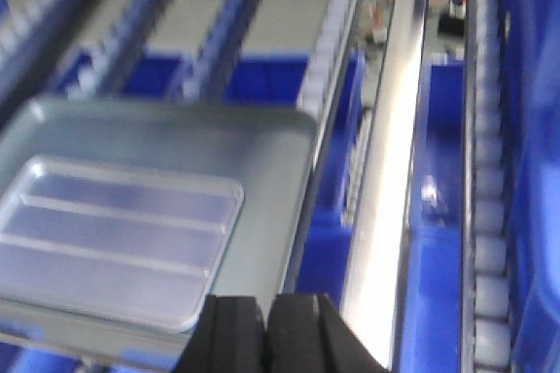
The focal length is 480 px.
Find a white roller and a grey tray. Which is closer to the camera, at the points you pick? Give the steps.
White roller: at (492, 341), depth ≈ 34.9 cm
Grey tray: at (255, 147), depth ≈ 48.4 cm
Depths: 34.9 < 48.4
Answer: white roller
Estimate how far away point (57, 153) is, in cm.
52.4
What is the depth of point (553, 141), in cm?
21.7
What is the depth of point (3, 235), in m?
0.456
